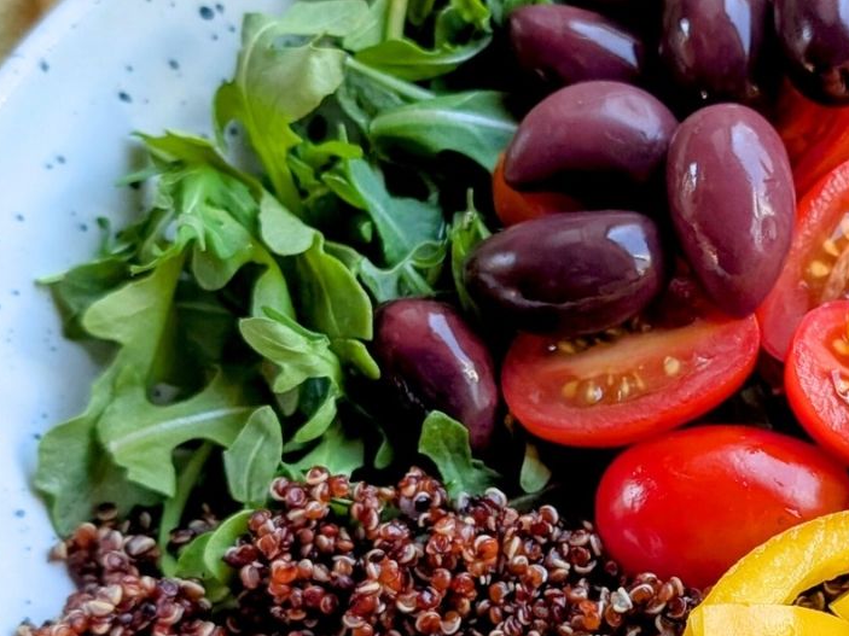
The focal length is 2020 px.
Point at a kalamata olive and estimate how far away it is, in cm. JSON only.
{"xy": [731, 203], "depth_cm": 24.5}
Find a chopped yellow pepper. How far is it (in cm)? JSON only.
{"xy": [833, 552], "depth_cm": 24.4}
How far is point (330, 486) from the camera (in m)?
0.248
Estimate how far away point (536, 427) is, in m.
0.258
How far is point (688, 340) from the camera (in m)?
0.258
